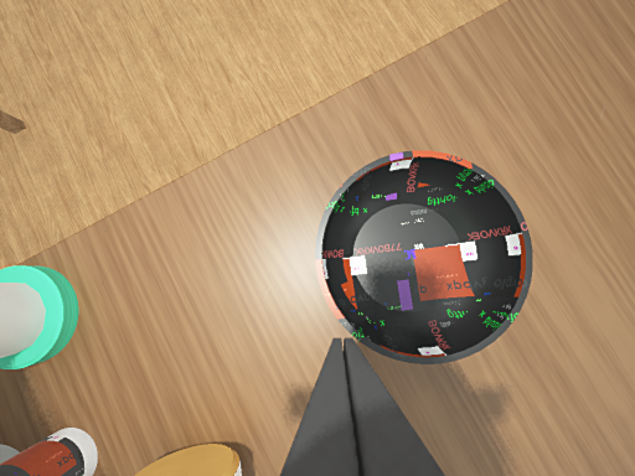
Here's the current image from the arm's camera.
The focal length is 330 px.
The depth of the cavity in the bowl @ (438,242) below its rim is 4.8 cm.
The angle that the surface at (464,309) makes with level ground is 48 degrees.
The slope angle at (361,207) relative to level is 45 degrees.
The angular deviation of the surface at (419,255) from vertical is 90 degrees.
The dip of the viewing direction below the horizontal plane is 83 degrees.
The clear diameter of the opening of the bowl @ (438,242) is 14.4 cm.
